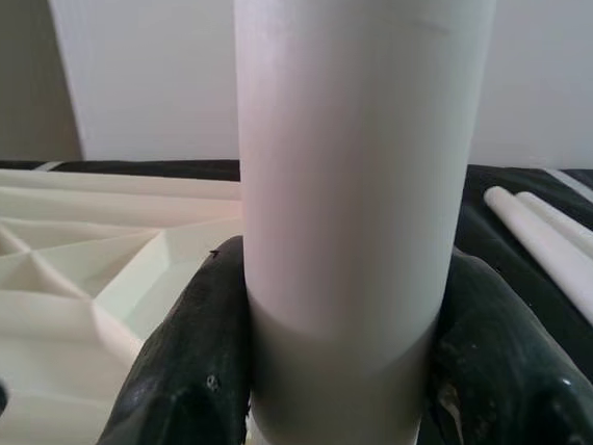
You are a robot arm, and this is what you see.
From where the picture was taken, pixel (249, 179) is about 6.2 centimeters away.
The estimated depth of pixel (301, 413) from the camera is 6.9 centimeters.
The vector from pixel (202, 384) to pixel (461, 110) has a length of 5.1 centimeters.
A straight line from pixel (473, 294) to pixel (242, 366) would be 3.7 centimeters long.
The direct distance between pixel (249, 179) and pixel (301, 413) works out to 3.9 centimeters.
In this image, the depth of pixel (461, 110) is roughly 5.7 centimeters.
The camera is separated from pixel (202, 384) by 5.6 centimeters.
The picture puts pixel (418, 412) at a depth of 7.5 centimeters.
